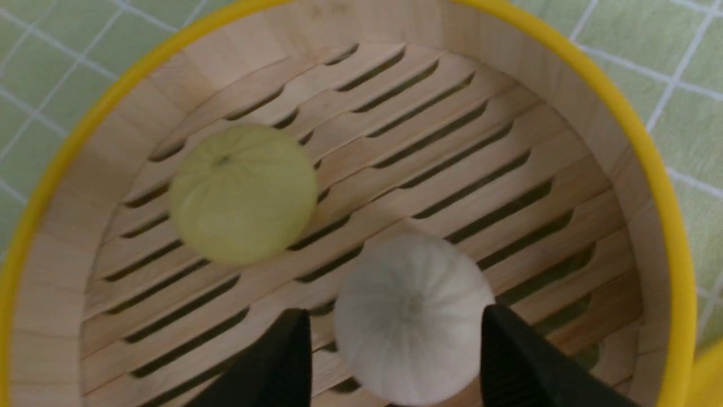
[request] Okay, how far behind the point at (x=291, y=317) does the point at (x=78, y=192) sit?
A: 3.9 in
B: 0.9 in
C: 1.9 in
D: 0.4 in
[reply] A: 3.9 in
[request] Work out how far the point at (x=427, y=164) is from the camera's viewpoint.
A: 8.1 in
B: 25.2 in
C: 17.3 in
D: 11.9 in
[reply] A: 8.1 in
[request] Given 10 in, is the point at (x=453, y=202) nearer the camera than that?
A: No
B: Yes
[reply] B: Yes
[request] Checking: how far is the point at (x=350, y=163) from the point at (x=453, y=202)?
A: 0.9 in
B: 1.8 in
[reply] B: 1.8 in
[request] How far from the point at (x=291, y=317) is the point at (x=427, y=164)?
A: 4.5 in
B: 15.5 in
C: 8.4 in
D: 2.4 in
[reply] A: 4.5 in
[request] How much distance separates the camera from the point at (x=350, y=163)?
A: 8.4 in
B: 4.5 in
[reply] A: 8.4 in
